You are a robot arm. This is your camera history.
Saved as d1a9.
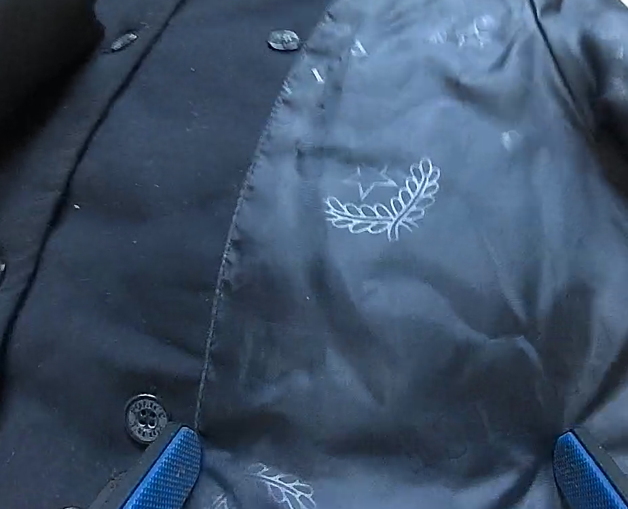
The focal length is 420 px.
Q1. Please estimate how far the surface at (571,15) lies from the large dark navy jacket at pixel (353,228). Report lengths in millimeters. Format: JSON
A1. {"result_mm": 147}

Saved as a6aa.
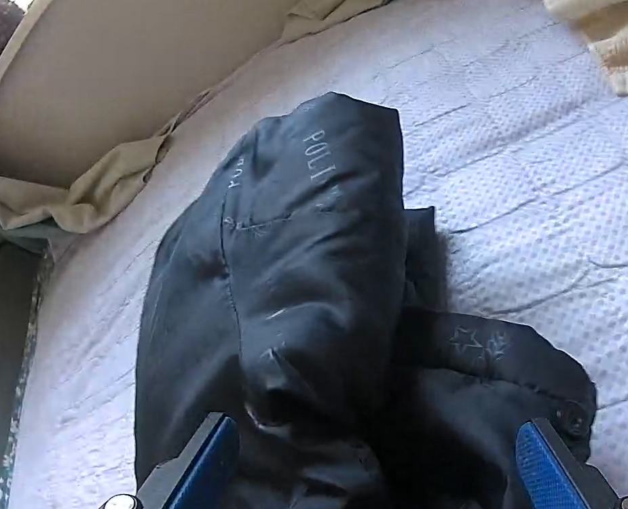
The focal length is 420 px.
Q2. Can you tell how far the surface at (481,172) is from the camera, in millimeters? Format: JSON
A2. {"result_mm": 301}

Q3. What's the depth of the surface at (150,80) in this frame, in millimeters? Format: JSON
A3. {"result_mm": 947}

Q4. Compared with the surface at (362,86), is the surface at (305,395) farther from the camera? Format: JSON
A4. {"result": false}

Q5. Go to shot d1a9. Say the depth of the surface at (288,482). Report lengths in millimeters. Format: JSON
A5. {"result_mm": 81}

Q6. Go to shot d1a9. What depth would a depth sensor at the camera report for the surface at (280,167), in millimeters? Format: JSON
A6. {"result_mm": 126}

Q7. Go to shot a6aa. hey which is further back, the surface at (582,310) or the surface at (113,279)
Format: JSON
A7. {"result": "surface at (113,279)"}

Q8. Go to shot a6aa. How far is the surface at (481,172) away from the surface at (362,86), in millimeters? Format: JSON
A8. {"result_mm": 261}

